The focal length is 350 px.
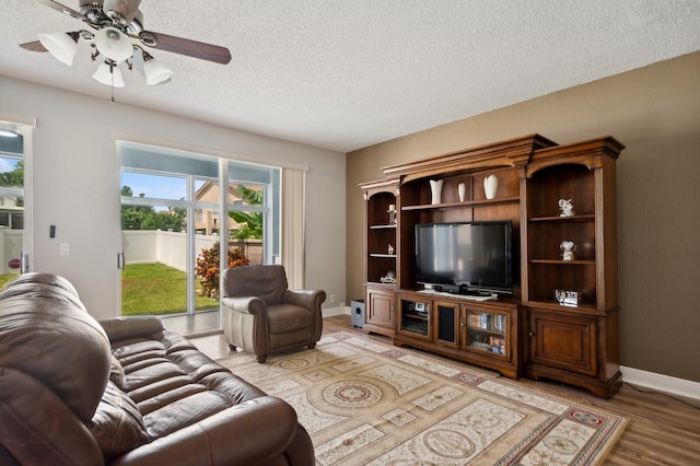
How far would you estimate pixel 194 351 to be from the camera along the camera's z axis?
95.7 inches

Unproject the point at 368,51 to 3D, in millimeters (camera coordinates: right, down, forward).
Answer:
(146, -1465, 2863)

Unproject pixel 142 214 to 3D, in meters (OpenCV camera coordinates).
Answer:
(-2.66, -0.23, 4.54)

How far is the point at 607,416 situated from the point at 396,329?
6.97ft

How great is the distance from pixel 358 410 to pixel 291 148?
158 inches

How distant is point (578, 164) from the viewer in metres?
3.21

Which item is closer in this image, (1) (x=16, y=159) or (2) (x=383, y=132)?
(1) (x=16, y=159)

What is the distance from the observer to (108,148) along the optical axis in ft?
12.8

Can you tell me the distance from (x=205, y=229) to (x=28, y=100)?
2.23 metres

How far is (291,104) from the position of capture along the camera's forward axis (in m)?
3.96

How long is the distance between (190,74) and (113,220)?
189 centimetres

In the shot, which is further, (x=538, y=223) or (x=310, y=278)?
(x=310, y=278)

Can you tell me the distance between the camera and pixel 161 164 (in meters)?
4.62

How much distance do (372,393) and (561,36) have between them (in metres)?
3.10

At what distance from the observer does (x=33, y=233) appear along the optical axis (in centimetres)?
345

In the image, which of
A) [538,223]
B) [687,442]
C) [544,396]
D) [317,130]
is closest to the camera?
[687,442]

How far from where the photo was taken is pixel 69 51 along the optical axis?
1907mm

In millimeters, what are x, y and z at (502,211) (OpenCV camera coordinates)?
(1672, -234, 3877)

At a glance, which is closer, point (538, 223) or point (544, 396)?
point (544, 396)

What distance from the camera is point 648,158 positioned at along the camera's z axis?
10.0 ft

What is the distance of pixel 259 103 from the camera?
3936 mm

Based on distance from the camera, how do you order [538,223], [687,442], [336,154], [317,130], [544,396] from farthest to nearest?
[336,154]
[317,130]
[538,223]
[544,396]
[687,442]

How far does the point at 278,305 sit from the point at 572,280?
3.05m
